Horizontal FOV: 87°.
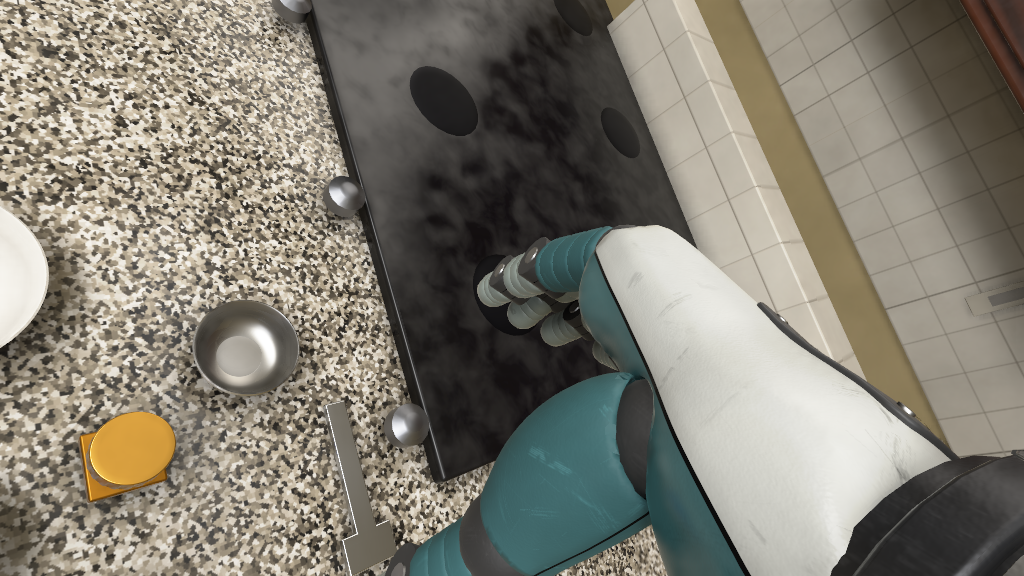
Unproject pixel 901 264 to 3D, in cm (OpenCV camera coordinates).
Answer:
(122.4, -7.4, 170.0)

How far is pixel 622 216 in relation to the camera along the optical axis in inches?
39.57

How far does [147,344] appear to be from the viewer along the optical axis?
0.476 metres

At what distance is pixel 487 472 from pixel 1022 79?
1286 millimetres

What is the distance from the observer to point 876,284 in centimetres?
175.3

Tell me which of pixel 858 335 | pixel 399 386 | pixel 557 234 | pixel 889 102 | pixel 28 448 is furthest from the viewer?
pixel 858 335

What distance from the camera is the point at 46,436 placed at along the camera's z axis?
0.413m

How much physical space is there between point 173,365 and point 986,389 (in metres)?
2.025

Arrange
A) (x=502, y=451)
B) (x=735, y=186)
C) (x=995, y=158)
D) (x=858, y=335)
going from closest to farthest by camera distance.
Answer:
1. (x=502, y=451)
2. (x=735, y=186)
3. (x=995, y=158)
4. (x=858, y=335)

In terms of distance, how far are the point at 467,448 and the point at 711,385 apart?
566 millimetres

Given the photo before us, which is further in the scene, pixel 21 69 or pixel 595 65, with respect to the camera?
pixel 595 65

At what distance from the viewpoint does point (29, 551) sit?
0.385m

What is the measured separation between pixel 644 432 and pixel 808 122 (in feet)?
6.910

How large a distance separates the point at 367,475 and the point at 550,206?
1.654ft

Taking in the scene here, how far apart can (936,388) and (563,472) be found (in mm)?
2052

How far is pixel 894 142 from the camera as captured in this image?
1.684 metres

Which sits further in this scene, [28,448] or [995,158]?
[995,158]

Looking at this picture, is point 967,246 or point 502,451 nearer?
point 502,451

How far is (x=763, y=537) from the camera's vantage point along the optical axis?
2.67 inches

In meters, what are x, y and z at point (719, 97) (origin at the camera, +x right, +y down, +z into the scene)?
(0.420, -0.385, 1.094)

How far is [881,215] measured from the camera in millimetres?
1726

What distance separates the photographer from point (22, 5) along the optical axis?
0.510 meters

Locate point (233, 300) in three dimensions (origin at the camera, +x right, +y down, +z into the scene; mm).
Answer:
(-275, 12, 535)
